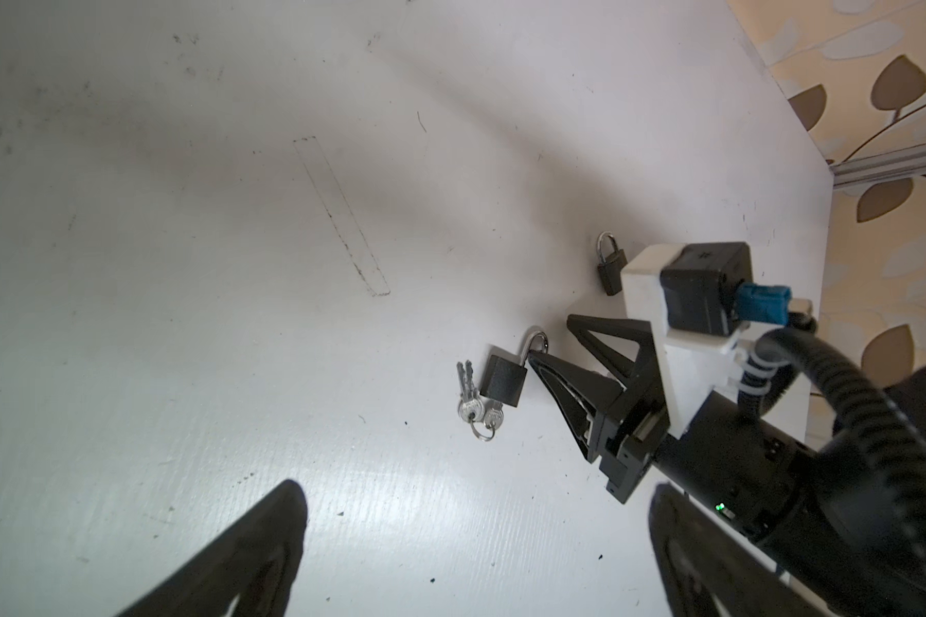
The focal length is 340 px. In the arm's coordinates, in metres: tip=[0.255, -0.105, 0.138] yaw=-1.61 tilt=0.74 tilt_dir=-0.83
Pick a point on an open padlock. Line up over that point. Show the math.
Open padlock: pixel (503, 381)
Going straight down, the gripper lands at: (355, 405)
Error right in the image ~ 0.102 m
Error up in the image ~ 0.005 m
Image right, in the arm's axes = (cos(yaw), sin(yaw)) = (cos(-1.61), sin(-1.61)) = (-0.039, -0.999)
Image up, in the arm's axes = (-sin(yaw), cos(yaw)) = (0.999, -0.039)
Move = error right * image right + error up * image up = 0.102 * (-0.039, -0.999) + 0.005 * (0.999, -0.039) = (0.001, -0.102) m
New position = tip + move = (0.255, -0.105) + (0.001, -0.102) = (0.256, -0.207) m
Length of the move = sqrt(0.001**2 + (-0.102)**2) = 0.102 m
Lined up before moving (within 0.02 m)? 0.102 >= 0.02, so no
